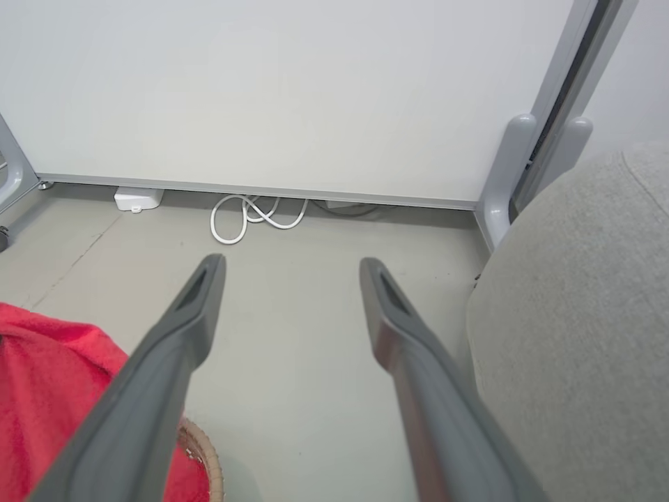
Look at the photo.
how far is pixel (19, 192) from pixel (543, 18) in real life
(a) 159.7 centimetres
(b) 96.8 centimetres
b
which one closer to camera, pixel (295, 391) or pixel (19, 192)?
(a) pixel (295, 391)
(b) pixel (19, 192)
a
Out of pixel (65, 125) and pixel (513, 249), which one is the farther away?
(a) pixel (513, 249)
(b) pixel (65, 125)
b
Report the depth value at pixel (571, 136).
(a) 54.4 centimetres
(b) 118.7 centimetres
a
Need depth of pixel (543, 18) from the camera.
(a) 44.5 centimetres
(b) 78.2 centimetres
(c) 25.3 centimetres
a
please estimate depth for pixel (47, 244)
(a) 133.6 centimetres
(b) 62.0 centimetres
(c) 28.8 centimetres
b
